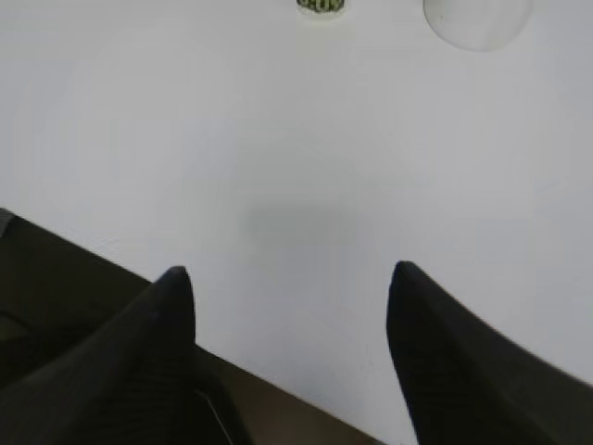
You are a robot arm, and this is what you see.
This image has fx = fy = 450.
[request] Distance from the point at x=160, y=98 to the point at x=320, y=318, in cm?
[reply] ~21 cm
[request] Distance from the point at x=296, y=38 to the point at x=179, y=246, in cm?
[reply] ~20 cm
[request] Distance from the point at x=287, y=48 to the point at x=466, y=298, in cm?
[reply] ~24 cm
